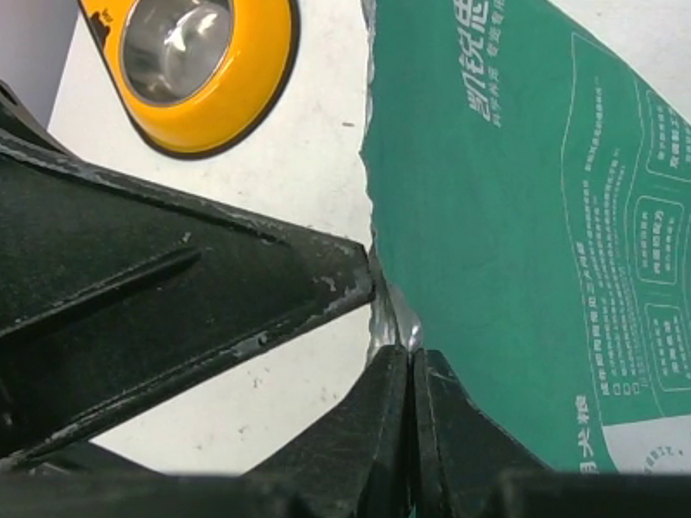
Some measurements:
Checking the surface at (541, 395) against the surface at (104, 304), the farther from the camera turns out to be the surface at (541, 395).
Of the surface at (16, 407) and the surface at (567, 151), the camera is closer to the surface at (16, 407).
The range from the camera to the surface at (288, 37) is 0.640m.
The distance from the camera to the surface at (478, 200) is 0.173m.
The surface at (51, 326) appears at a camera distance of 0.139m.
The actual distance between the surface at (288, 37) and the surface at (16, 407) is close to 0.552m.
